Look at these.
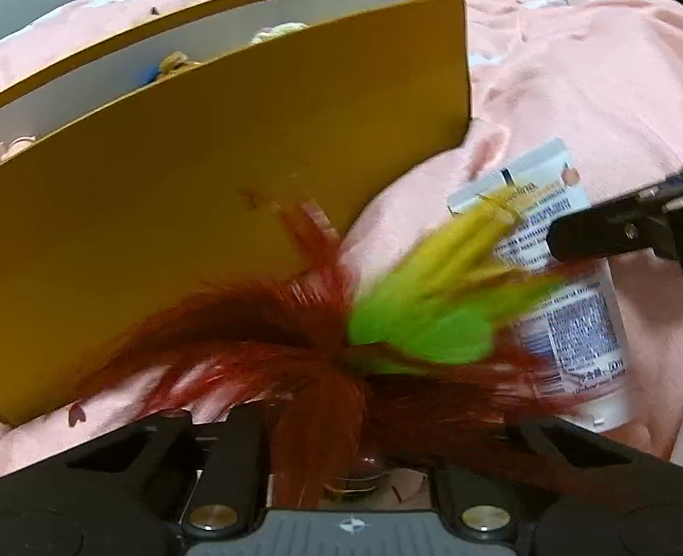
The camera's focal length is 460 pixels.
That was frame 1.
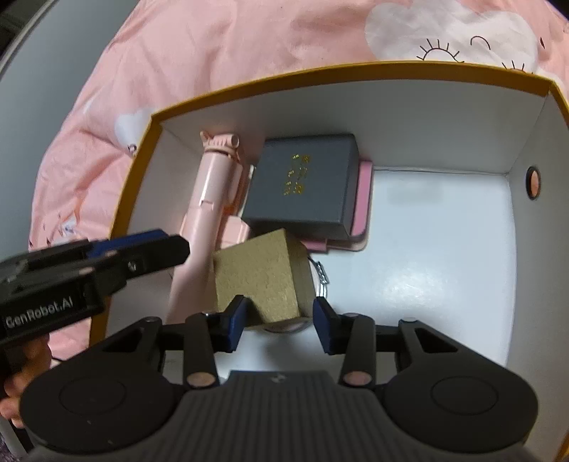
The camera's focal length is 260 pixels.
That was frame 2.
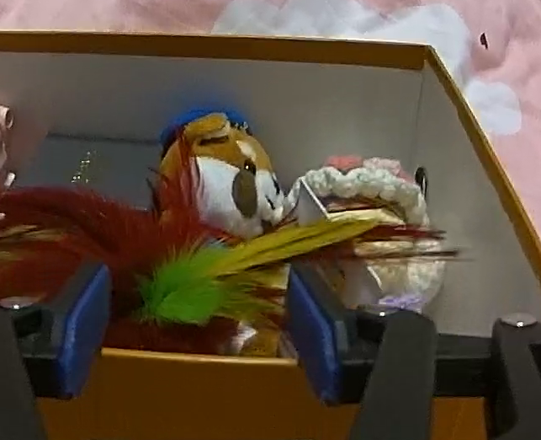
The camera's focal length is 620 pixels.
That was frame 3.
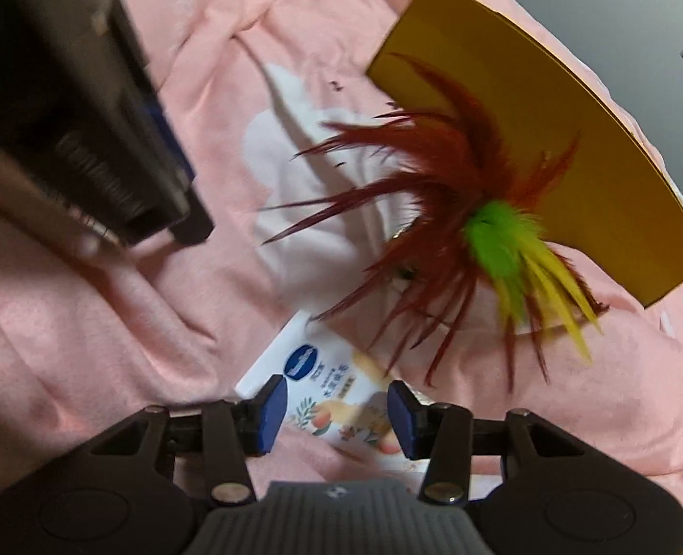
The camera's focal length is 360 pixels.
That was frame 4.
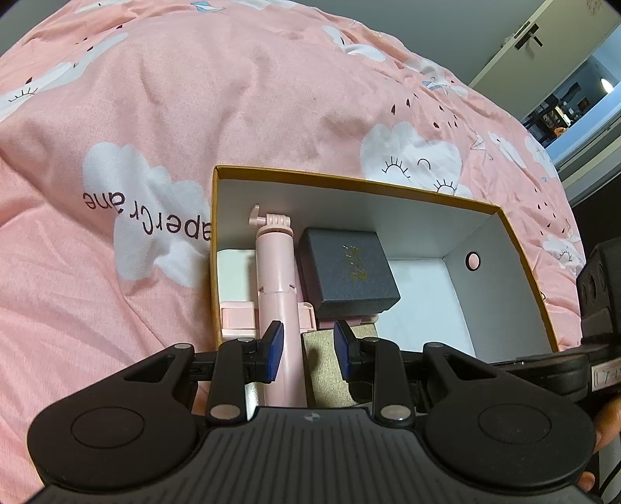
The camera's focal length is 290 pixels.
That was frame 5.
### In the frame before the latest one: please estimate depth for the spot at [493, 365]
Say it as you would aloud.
Eighteen centimetres.

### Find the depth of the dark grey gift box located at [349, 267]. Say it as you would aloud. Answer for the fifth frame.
Twenty-four centimetres.

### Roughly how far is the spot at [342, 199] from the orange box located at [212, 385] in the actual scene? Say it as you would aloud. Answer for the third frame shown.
Thirteen centimetres.

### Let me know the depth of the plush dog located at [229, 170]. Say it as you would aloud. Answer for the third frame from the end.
Twenty-nine centimetres.

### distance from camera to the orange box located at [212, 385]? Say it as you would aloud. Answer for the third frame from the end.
Fifteen centimetres.

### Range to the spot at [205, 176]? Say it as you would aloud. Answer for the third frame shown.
Twenty-nine centimetres.

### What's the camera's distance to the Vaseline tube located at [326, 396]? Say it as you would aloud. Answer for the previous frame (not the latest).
Seventeen centimetres.

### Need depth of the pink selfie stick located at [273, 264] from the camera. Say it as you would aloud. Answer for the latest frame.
Twenty centimetres.

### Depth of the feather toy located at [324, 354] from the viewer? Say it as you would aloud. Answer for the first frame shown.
Eleven centimetres.

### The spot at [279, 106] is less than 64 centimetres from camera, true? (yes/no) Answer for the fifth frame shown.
Yes.

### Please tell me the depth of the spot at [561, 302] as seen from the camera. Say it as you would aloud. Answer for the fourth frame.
Thirteen centimetres.

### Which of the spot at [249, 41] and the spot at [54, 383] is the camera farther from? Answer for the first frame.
The spot at [249, 41].

